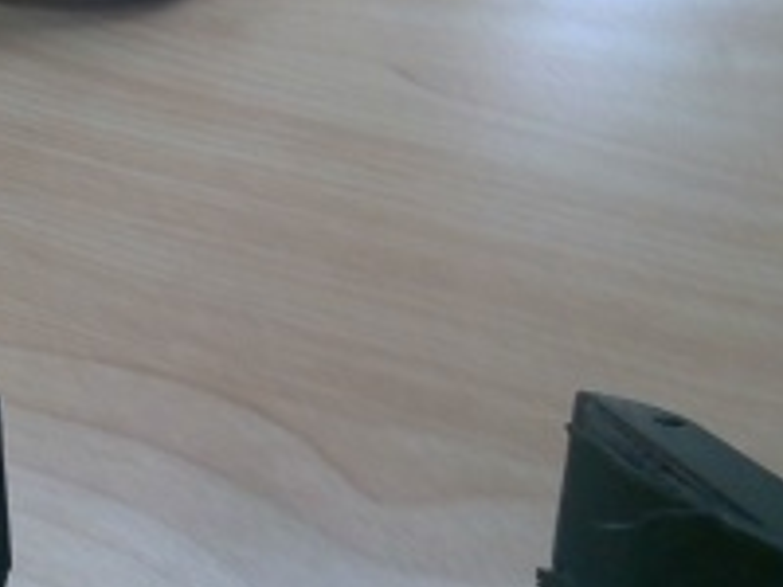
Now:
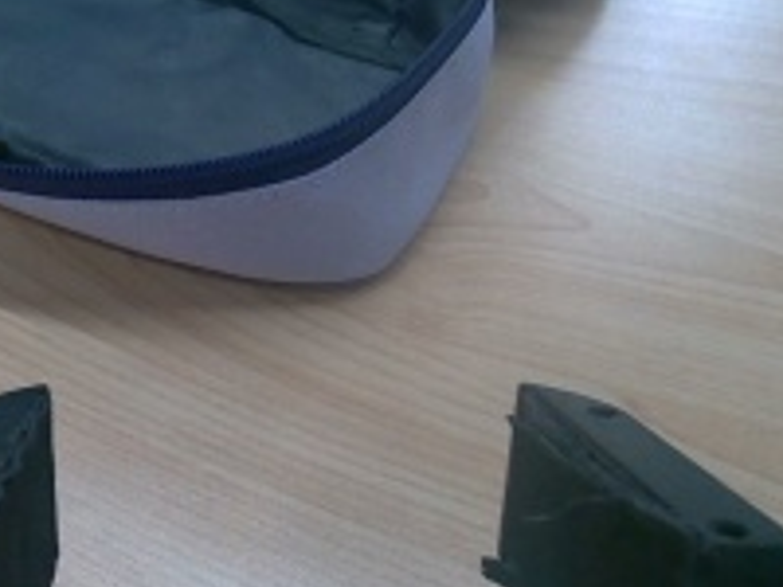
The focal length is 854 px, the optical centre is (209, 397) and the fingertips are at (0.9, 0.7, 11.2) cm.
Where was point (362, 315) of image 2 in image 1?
[174, 29]
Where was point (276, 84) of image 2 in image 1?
out of view
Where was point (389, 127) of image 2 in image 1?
out of view
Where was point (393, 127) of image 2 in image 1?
out of view
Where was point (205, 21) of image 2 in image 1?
out of view
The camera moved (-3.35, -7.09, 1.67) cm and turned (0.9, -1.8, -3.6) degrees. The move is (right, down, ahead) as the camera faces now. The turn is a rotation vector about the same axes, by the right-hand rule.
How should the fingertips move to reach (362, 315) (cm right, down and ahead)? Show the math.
In image 1: (174, 29)
Lens distortion: small
With the camera's turn undone = (174, 29) rotated by (-0.9, 1.8, 3.6) degrees = (224, 44)
Disparity in y = 44 - 315 = -271 px
Pixels from centre = 44 - 397 = -353 px
Depth = (focal length * move down - pixels from centre * move ahead) / disparity = (854 * (-7.09) - (-353) * 1.67) / (-271) = (-6054.86 - (-589.51)) / (-271) = -5465.35 / (-271) = 20.2 cm
Right of the camera = (x - centre x) * depth / focal length = (362 - 209) * 20.2 / 854 = 3.6 cm
Down from the camera = (y - centre y) * depth / focal length = (315 - 397) * 20.2 / 854 = -1.9 cm
From the fingertips = (right, down, depth) - fingertips = (3.6, -1.9, 20.2) - (0.9, 0.7, 11.2) = (2.7, -2.6, 9.0) cm
Would closing now pinch that exact spot? no
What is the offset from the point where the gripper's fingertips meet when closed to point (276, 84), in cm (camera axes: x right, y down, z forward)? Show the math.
In image 1: out of view, so can't triangulate
Depth by eye: about 23.2 cm
Right of the camera = (x - centre x) * depth / focal length = (276 - 209) * 23.2 / 854 = 1.8 cm
Down from the camera = (y - centre y) * depth / focal length = (84 - 397) * 23.2 / 854 = -8.5 cm
From the fingertips = (right, down, depth) - fingertips = (1.8, -8.5, 23.2) - (0.9, 0.7, 11.2) = (0.9, -9.2, 12.0) cm
Would closing now pinch that exact spot? no
